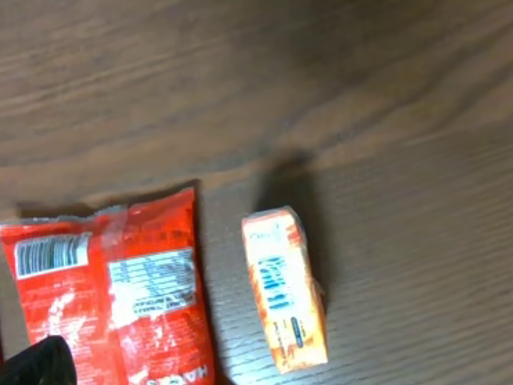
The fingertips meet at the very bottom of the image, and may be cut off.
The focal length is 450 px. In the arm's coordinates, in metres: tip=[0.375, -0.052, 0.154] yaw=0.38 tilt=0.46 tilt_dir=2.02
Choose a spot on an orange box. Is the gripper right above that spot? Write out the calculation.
Orange box: pixel (286, 308)
Where the gripper would land: (297, 286)
Error right in the picture: about -0.004 m
Error up in the picture: about -0.011 m
Picture right, in the arm's axes = (cos(yaw), sin(yaw)) = (cos(0.38), sin(0.38)) = (0.929, 0.371)
Picture up, in the arm's axes = (-sin(yaw), cos(yaw)) = (-0.371, 0.929)
Move = error right * picture right + error up * picture up = -0.004 * (0.929, 0.371) + (-0.011) * (-0.371, 0.929) = (0.000, -0.012) m
Target = tip + move = (0.375, -0.052) + (0.000, -0.012) = (0.375, -0.064) m
Distance to move = sqrt(0.000^2 + (-0.012)^2) = 0.012 m
Lined up (within 0.02 m)? 0.012 < 0.02, so yes
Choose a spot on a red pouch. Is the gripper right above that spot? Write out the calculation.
Red pouch: pixel (120, 323)
Where the gripper would land: (297, 286)
Error right in the picture: about -0.093 m
Error up in the picture: about -0.024 m
Picture right, in the arm's axes = (cos(yaw), sin(yaw)) = (cos(0.38), sin(0.38)) = (0.929, 0.371)
Picture up, in the arm's axes = (-sin(yaw), cos(yaw)) = (-0.371, 0.929)
Move = error right * picture right + error up * picture up = -0.093 * (0.929, 0.371) + (-0.024) * (-0.371, 0.929) = (-0.077, -0.057) m
Target = tip + move = (0.375, -0.052) + (-0.077, -0.057) = (0.298, -0.109) m
Distance to move = sqrt((-0.077)^2 + (-0.057)^2) = 0.096 m
Lined up (within 0.02 m)? 0.096 >= 0.02, so no
